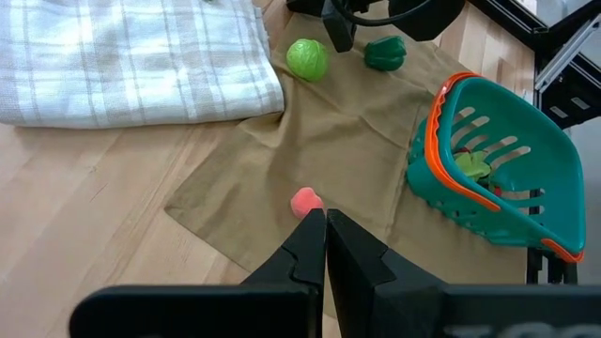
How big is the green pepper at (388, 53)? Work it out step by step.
Real size ≈ 5.6 cm
Edge pixels: (364, 53), (406, 53)
Size in pixels = 406 − 364 = 42 px
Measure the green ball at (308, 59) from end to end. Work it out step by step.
Real size ≈ 5.0 cm
Edge pixels: (288, 49), (326, 68)
Size in pixels = √((326 − 288)² + (68 − 49)²) = 42 px
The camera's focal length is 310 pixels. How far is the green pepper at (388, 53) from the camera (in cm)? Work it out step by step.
Depth = focal length × real size / size in pixels = 310 × 5.6 / 42 = 41.3 cm
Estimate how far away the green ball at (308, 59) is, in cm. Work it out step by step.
Depth = focal length × real size / size in pixels = 310 × 5.0 / 42 = 36.9 cm
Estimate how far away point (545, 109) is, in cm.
73.4
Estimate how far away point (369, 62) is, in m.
0.43
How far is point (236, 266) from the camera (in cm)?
29.1
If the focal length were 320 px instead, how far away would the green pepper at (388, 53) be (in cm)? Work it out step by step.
Depth = focal length × real size / size in pixels = 320 × 5.6 / 42 = 42.7 cm
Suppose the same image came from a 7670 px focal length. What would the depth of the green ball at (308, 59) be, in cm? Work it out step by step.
Depth = focal length × real size / size in pixels = 7670 × 5.0 / 42 = 913.1 cm
